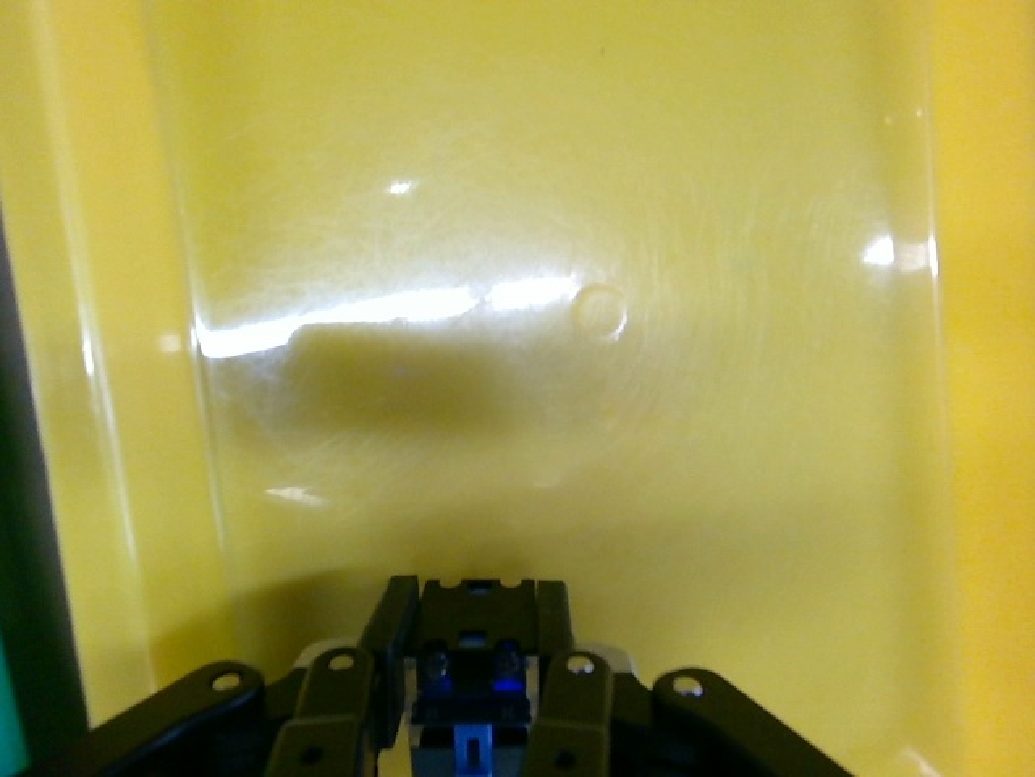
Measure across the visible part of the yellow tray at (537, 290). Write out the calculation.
Real size ≈ 24.5 cm
Edges: (36, 389), (940, 387)
Apparent size = sqrt((940 - 36)^2 + (389 - 387)^2) = 904 px
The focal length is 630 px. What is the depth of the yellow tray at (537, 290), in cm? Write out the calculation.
Distance from the camera = focal length * real size / apparent size = 630 * 24.5 / 904 = 17.1 cm
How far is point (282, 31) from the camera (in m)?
0.16
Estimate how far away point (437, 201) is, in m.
0.17
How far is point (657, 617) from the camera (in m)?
0.19
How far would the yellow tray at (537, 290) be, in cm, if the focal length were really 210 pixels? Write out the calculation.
Distance from the camera = focal length * real size / apparent size = 210 * 24.5 / 904 = 5.7 cm
